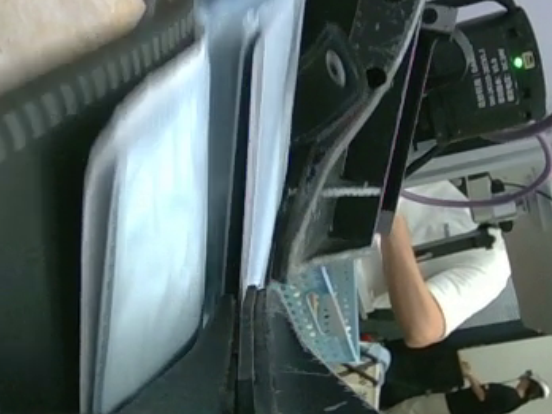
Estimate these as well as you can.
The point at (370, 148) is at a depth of 10.0in.
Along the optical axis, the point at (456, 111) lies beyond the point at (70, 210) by 9.3in.
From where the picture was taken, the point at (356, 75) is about 8.9in away.
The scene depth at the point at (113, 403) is 3.8in.
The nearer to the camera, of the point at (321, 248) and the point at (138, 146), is the point at (138, 146).
